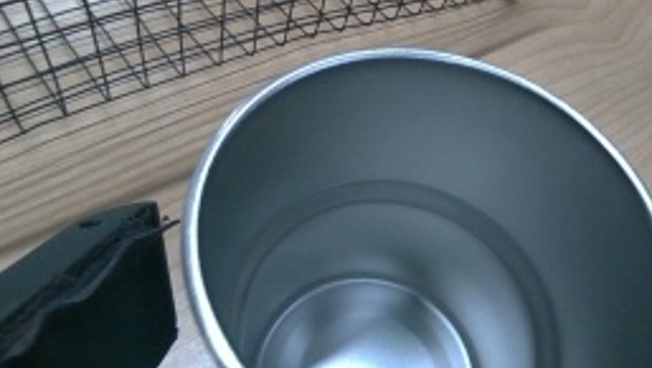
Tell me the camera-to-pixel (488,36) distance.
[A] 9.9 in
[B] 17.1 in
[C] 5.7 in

A

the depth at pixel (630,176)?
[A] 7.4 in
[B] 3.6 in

B

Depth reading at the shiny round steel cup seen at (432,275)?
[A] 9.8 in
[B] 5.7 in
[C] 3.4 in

B

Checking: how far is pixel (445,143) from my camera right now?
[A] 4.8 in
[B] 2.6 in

A

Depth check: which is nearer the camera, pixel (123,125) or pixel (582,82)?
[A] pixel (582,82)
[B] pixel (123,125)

B

